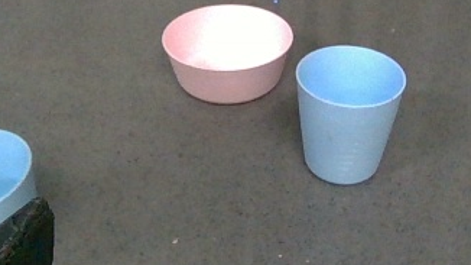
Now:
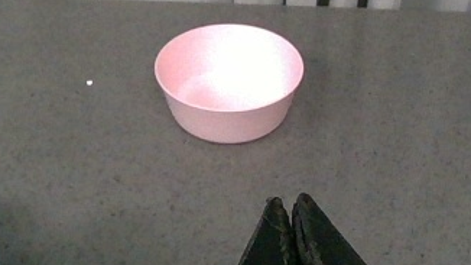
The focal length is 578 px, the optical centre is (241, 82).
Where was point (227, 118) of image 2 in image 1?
[228, 78]
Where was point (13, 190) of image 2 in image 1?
[41, 145]
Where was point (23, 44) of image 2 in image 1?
[42, 32]
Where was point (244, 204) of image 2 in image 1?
[243, 151]
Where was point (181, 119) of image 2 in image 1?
[186, 84]
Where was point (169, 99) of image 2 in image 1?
[176, 66]
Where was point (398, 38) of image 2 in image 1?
[380, 19]
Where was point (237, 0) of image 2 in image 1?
out of view
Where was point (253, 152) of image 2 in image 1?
[250, 111]
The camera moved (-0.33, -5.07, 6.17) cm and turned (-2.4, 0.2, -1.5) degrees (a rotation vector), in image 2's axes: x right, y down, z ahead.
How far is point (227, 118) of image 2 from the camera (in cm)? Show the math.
In image 1: (228, 78)
Lens distortion: small
With the camera's turn undone = (228, 78) rotated by (2.4, -0.2, 1.5) degrees = (226, 53)
Disparity in y = 53 - 118 = -65 px
Pixels from centre = 53 - 82 = -29 px
Depth = (focal length * move down - pixels from centre * move ahead) / disparity = (578 * (-5.07) - (-29) * 6.17) / (-65) = (-2930.46 - (-178.93)) / (-65) = -2751.53 / (-65) = 42.3 cm
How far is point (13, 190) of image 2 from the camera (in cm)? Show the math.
In image 1: (41, 145)
Lens distortion: small
With the camera's turn undone = (41, 145) rotated by (2.4, -0.2, 1.5) degrees = (38, 115)
Disparity in y = 115 - 190 = -75 px
Pixels from centre = 115 - 82 = 33 px
Depth = (focal length * move down - pixels from centre * move ahead) / disparity = (578 * (-5.07) - 33 * 6.17) / (-75) = (-2930.46 - 203.61) / (-75) = -3134.07 / (-75) = 41.8 cm
